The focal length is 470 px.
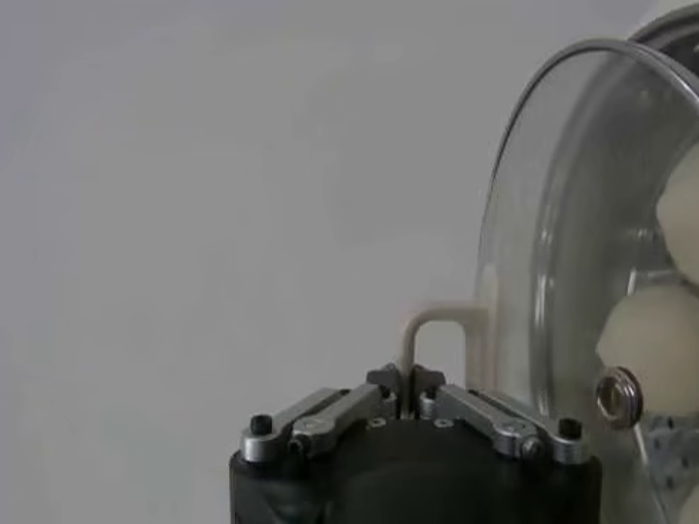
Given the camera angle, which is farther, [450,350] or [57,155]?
[57,155]

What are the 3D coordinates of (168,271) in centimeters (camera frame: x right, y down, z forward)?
(-19.0, 1.0, 50.5)

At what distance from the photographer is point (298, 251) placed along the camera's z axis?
0.495 meters

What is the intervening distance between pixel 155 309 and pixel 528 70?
475mm

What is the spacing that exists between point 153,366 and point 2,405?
0.541ft

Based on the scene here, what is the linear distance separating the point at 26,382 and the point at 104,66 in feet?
1.139

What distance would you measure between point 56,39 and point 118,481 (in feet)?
1.574

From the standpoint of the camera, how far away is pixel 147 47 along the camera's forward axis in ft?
1.728

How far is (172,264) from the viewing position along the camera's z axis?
0.505 m

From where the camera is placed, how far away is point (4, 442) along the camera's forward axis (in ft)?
1.654

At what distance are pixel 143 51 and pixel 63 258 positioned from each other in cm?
23.9

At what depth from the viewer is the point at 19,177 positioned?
0.520m

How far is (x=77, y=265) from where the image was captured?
51.0 cm

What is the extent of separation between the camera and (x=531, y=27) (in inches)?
20.05

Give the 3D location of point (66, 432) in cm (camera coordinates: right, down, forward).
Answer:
(-29.5, 17.7, 50.0)

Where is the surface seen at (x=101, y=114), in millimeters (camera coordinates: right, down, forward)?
(-266, -158, 521)

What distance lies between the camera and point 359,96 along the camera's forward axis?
20.06 inches

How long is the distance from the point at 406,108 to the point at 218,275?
0.267 metres

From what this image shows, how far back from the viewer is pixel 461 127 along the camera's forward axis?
1.637 ft
